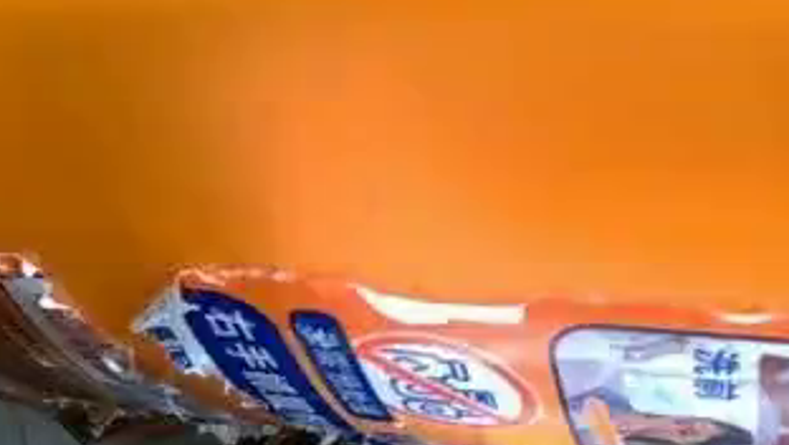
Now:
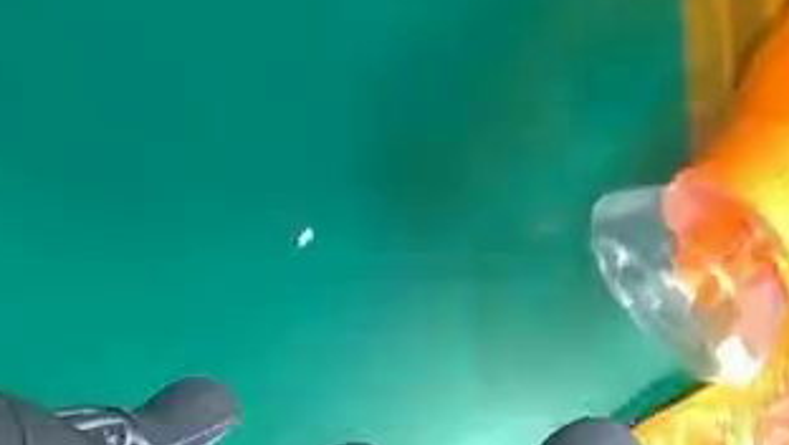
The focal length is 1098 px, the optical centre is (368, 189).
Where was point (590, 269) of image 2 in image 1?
hidden
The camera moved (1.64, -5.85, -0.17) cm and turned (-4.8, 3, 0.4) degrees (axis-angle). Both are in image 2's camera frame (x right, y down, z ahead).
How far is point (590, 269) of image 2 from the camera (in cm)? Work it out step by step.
Match in image 1: hidden, so can't triangulate
Depth: about 33.7 cm
